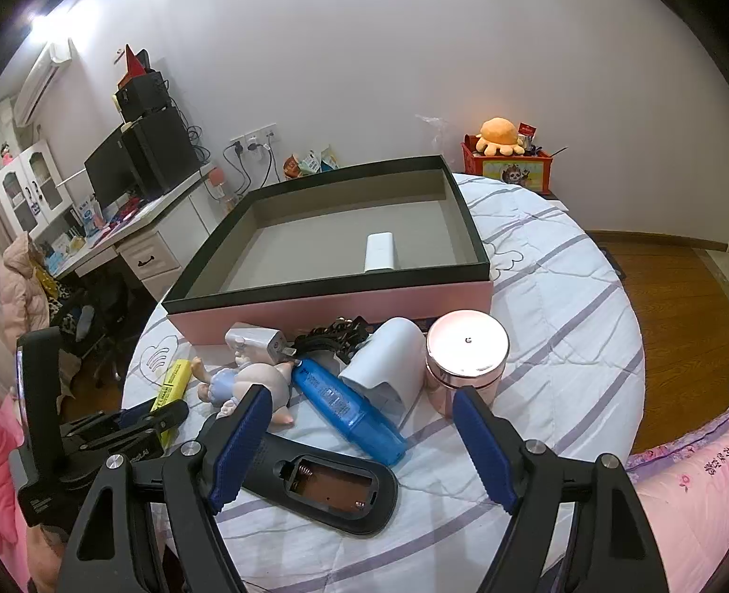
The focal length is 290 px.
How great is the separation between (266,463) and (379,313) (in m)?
0.127

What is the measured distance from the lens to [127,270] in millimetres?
1469

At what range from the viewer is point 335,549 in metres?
0.112

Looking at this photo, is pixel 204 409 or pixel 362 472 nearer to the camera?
pixel 362 472

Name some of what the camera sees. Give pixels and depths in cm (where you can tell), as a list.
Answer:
- red box (512, 171): 91.1 cm
- black flat monitor (108, 174)
- white wall air conditioner (39, 82)
- black computer tower (162, 150): 88.7 cm
- orange plush octopus (500, 136): 86.4 cm

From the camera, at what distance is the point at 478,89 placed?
894mm

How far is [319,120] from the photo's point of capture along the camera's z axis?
3.508ft

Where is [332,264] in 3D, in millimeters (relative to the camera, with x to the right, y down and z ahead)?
(-34, -34, 301)

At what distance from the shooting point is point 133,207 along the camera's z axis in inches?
40.95

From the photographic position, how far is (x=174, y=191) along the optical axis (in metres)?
0.947

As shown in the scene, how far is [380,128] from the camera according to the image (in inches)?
42.33

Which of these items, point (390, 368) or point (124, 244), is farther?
point (124, 244)

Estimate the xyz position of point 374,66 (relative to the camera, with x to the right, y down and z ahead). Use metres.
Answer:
(0.042, -0.918, 0.889)

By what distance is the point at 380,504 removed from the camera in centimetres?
12.2

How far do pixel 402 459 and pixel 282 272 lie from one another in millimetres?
230

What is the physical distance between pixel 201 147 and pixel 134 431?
1.475 m

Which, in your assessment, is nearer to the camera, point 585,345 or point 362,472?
point 362,472

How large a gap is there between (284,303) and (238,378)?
0.064 metres
